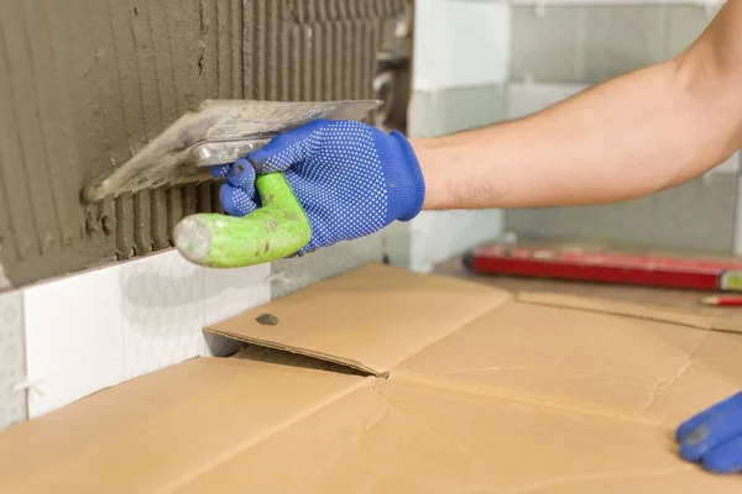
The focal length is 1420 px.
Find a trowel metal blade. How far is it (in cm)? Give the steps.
Pixel: (215, 140)
Edge pixels: (84, 192), (376, 100)
Size in pixels = √((376 − 84)² + (192 − 100)²) = 306 px
True size ≈ 19.5 cm
Distance = focal length × true size / size in pixels = 1420 × 19.5 / 306 = 90.5 cm
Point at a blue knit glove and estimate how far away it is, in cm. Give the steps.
Pixel: (334, 179)
Edge pixels: (213, 172), (423, 182)
Size in pixels = √((423 − 213)² + (182 − 172)²) = 210 px
True size ≈ 14.3 cm
Distance = focal length × true size / size in pixels = 1420 × 14.3 / 210 = 96.7 cm
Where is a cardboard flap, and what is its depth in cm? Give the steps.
Pixel: (365, 316)
Edge pixels: (209, 331), (511, 297)
Size in pixels = √((511 − 209)² + (331 − 297)²) = 304 px
True size ≈ 23.0 cm
Distance = focal length × true size / size in pixels = 1420 × 23.0 / 304 = 107.4 cm
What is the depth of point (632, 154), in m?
1.047
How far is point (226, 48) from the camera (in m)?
1.008
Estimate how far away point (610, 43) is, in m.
1.428
